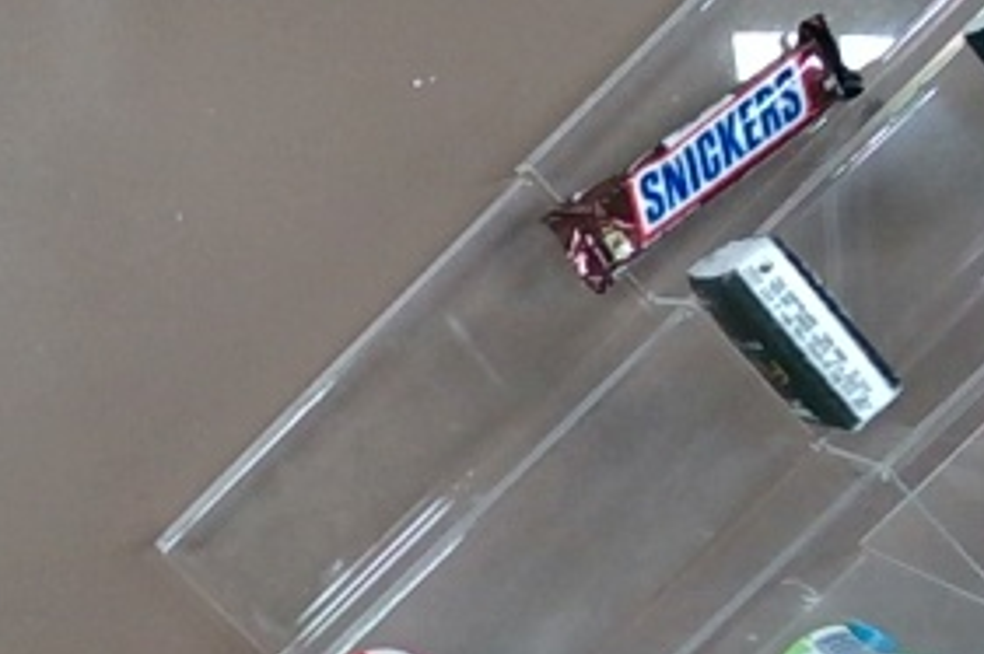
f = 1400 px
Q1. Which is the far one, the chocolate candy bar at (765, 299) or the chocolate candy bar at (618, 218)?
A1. The chocolate candy bar at (618, 218)

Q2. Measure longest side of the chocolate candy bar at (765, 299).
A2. 7.4 centimeters

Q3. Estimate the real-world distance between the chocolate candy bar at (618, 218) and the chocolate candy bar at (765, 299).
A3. 8.8 centimeters

